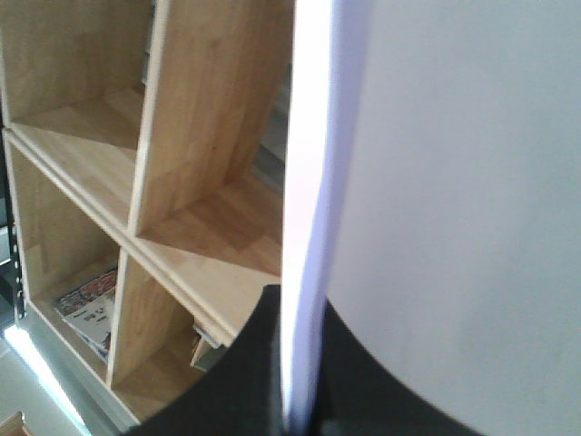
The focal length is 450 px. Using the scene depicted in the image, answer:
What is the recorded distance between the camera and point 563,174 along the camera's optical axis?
0.312 m

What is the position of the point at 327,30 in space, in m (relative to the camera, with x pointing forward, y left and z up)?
(0.070, -0.006, 0.027)

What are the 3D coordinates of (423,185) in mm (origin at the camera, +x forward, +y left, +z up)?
(383, -114, 14)

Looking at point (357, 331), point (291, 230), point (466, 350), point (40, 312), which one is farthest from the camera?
point (40, 312)

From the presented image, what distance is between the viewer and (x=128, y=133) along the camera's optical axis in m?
0.882

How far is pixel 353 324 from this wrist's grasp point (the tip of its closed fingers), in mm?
404

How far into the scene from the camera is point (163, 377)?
1.173 m

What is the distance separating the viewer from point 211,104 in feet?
2.120

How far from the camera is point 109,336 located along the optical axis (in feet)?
3.676

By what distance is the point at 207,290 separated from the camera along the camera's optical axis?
692mm

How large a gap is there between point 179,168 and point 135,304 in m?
0.358

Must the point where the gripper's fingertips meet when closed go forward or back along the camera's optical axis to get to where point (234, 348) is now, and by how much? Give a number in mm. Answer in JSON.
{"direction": "back", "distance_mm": 37}

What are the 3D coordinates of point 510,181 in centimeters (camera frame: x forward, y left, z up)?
(32.2, -15.8, 1.5)

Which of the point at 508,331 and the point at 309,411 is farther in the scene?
the point at 508,331

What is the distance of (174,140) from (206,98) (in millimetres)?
74

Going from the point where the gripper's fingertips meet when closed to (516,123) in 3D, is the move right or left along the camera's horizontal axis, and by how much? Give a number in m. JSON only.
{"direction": "right", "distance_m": 0.151}

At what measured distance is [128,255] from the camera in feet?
2.438

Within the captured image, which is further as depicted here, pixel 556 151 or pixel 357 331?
pixel 357 331

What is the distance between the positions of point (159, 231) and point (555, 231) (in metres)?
0.583

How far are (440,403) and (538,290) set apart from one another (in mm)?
167

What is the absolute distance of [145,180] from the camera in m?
0.637

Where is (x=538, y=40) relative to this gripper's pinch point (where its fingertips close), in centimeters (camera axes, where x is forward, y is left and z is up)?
(14.2, -14.4, 12.4)

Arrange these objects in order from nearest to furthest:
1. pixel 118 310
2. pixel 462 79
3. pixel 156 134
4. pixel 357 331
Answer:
pixel 462 79
pixel 357 331
pixel 156 134
pixel 118 310

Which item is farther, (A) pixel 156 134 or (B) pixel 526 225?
(A) pixel 156 134

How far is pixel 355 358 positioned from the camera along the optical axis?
8.0 cm

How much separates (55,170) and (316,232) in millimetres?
806

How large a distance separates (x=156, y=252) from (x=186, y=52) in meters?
0.325
